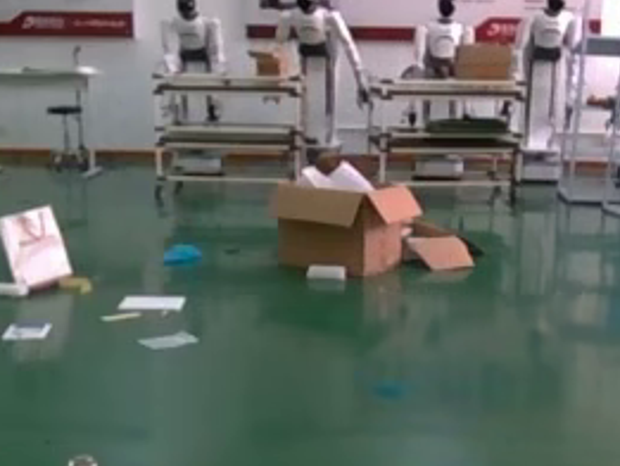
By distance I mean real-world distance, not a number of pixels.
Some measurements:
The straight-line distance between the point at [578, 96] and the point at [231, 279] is 3.49 meters.
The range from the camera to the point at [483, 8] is 6.85 meters.
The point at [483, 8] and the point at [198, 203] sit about 2.52 meters from each other.
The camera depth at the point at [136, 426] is 2.85 meters.
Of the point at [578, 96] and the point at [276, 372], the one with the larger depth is the point at [578, 96].
